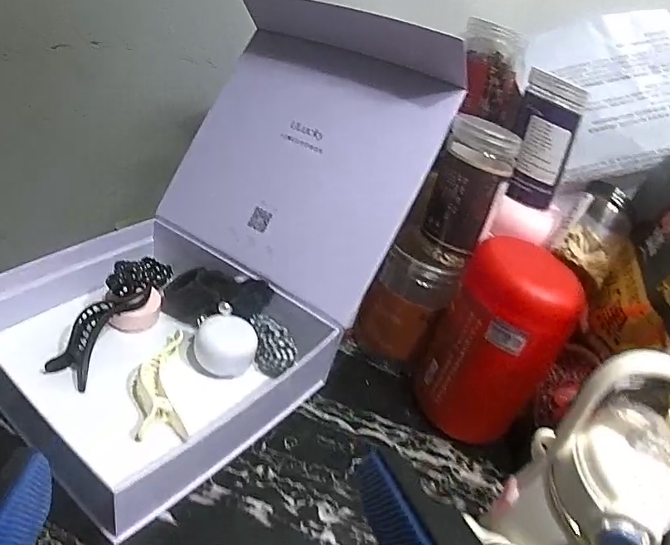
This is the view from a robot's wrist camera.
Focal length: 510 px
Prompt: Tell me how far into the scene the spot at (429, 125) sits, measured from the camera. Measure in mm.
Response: The spot at (429, 125) sits about 408 mm away.

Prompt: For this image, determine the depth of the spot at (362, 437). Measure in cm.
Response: Maybe 39.3 cm.

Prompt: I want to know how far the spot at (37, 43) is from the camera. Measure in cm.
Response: About 60.9 cm.

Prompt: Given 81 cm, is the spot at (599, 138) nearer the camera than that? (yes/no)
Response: Yes

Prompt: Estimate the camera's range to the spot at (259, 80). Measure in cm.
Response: I'd estimate 47.1 cm.

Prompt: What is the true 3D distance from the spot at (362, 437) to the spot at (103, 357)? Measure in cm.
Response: About 22.2 cm, straight-line.

